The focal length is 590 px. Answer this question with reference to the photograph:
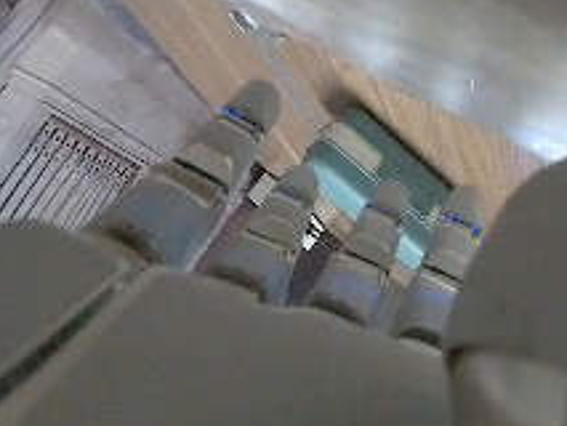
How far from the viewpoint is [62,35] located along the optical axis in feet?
2.103

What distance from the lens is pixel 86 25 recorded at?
655mm

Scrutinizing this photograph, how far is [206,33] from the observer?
1.692 ft

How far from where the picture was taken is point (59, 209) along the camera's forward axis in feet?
2.440

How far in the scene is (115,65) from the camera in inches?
27.70

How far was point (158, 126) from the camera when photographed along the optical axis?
0.788m

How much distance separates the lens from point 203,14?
47.1 centimetres

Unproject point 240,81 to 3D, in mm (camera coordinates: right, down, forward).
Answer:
(-34, -114, 568)

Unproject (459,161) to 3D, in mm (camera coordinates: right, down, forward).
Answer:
(103, -28, 330)

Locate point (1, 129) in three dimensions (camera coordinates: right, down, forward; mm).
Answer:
(-260, -78, 652)

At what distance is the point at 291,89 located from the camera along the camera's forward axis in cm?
46.5

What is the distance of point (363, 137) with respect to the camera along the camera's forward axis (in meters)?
0.371
